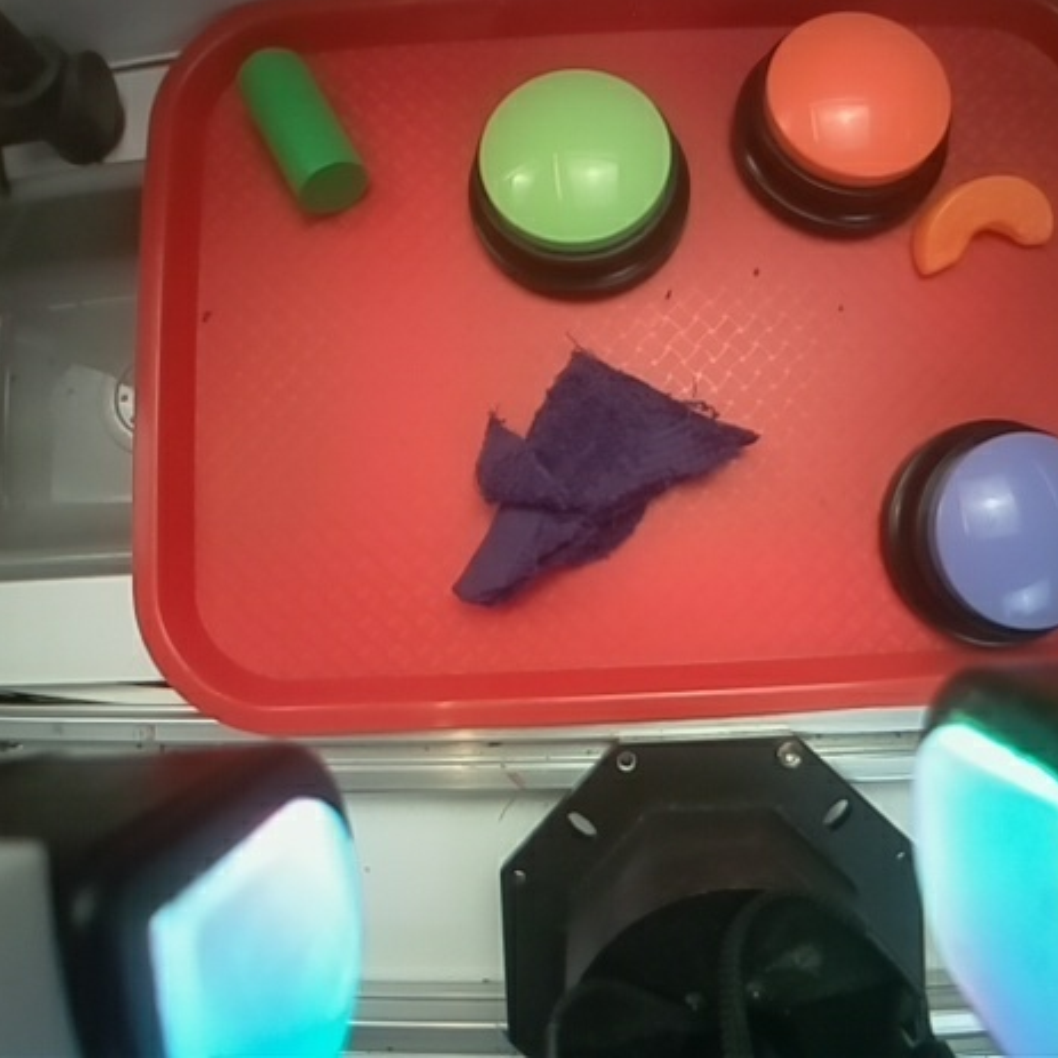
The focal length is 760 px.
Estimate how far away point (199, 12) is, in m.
0.290
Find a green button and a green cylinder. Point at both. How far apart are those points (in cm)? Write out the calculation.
Green button: at (576, 142), depth ≈ 27.6 cm
Green cylinder: at (298, 122), depth ≈ 28.3 cm
Difference in the image plane ≈ 11.1 cm
Depth difference = 28.3 - 27.6 = 0.7 cm
Straight-line distance = √(difference in the image plane² + depth difference²) = √(11.1² + 0.7²) = 11.1 cm
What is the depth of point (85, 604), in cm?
29.8
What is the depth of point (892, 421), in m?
0.299
